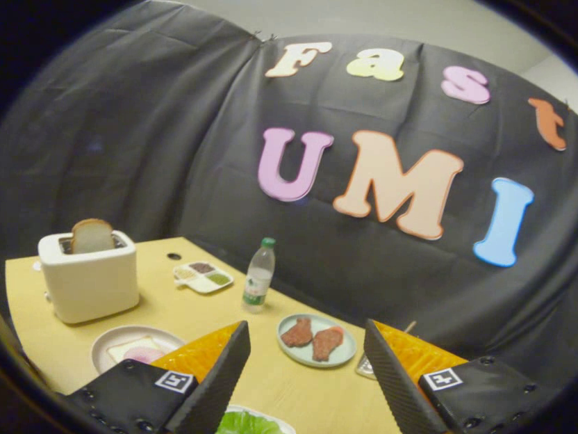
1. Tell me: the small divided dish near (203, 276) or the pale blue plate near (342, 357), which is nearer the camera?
the pale blue plate
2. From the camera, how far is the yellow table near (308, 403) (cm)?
27.4 centimeters
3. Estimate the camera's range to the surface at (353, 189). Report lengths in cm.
65.7 centimeters
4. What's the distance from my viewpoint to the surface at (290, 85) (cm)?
76.4 centimeters
